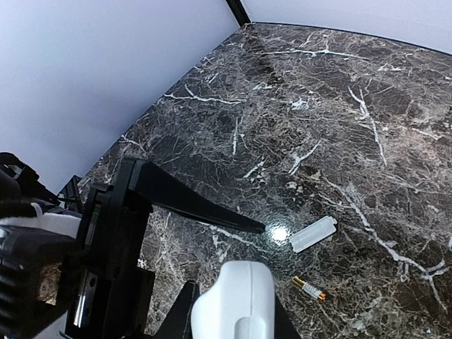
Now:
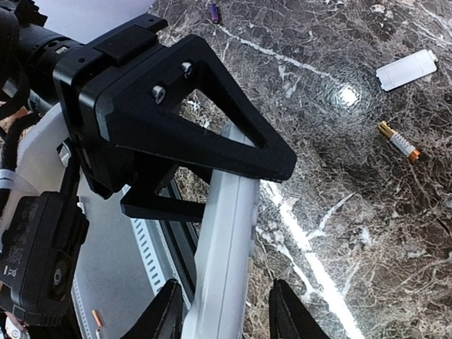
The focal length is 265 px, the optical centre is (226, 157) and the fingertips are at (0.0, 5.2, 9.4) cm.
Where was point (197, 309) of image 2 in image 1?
out of view
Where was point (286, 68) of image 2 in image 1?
[219, 237]
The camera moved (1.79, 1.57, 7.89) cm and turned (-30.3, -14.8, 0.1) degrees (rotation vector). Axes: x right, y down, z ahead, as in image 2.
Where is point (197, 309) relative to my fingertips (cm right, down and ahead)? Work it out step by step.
Match in image 1: out of view, so can't triangulate
Depth by eye ≈ 8.0 cm
Right of the camera ≈ -1.0 cm
Down from the camera ≈ 5.2 cm
Offset = (right, down, depth) − fingertips = (-1.0, 5.2, 8.0) − (0.0, 5.2, 9.4) = (-1.0, 0.0, -1.4) cm
Between the fingers? yes
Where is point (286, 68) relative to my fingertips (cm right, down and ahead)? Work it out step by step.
Match in image 1: (219, 237)
Lens distortion: too large to triangulate
Depth by eye ≈ 27.9 cm
Right of the camera ≈ 6.7 cm
Down from the camera ≈ -9.9 cm
Offset = (right, down, depth) − fingertips = (6.7, -9.9, 27.9) − (0.0, 5.2, 9.4) = (6.7, -15.1, 18.5) cm
Between the fingers? no
